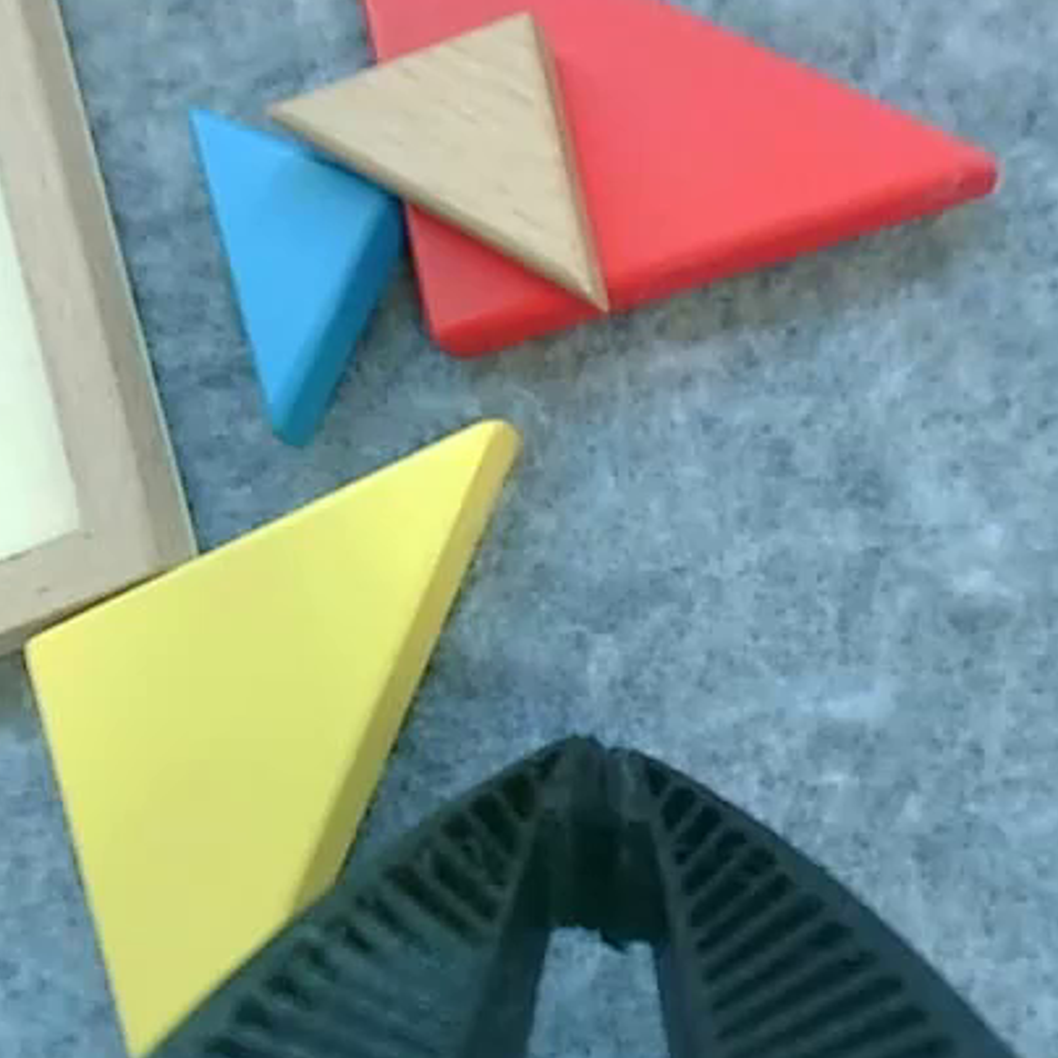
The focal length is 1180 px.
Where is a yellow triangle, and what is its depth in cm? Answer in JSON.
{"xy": [244, 708], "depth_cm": 14.2}
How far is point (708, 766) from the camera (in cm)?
13.9
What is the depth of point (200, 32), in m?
0.168
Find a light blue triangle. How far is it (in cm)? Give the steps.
Position in the image: (297, 247)
Edge pixels: (232, 280), (402, 236)
Span in pixels = sqrt((402 - 232)**2 + (280 - 236)**2) = 176 px
Real span ~ 2.2 cm
Depth = focal length * real span / span in pixels = 1180 * 2.2 / 176 = 14.8 cm
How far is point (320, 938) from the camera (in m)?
0.093
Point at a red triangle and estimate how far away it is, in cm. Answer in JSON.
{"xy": [705, 147], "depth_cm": 14.0}
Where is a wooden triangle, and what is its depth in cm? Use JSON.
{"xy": [467, 147], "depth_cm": 14.1}
